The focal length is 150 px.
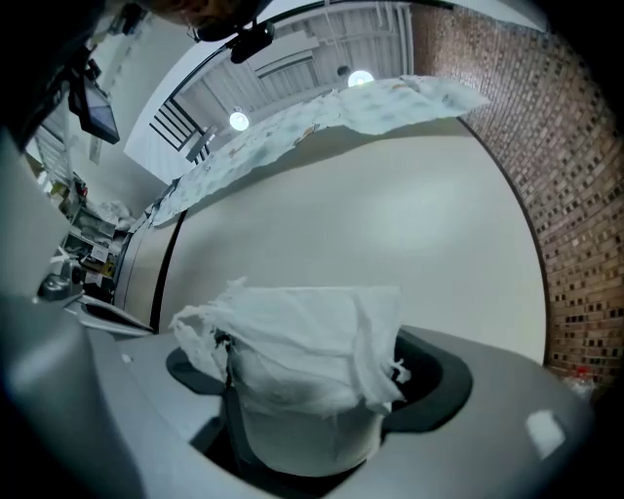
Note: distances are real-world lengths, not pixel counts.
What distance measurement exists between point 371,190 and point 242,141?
559mm

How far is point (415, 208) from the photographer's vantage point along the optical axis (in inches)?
5.86

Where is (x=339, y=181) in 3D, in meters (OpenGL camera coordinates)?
(0.041, 0.100, -0.208)

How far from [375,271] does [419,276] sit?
45mm

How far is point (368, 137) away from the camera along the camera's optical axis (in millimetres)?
220

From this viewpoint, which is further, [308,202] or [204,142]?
[204,142]

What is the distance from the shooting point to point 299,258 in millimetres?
187

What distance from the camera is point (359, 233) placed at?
0.548 feet

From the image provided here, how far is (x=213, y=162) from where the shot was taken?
0.517m

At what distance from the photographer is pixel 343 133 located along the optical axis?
0.214 meters

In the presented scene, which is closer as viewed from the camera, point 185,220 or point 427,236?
point 427,236

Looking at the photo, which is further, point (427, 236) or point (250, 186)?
point (250, 186)

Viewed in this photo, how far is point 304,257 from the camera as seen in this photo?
0.604 feet

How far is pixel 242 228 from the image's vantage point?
0.858ft

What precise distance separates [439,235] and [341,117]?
255 mm

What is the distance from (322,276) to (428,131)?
0.309 meters

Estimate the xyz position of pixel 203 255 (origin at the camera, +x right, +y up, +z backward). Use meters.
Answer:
(-0.252, -0.017, -0.294)

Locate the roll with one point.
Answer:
(312,341)
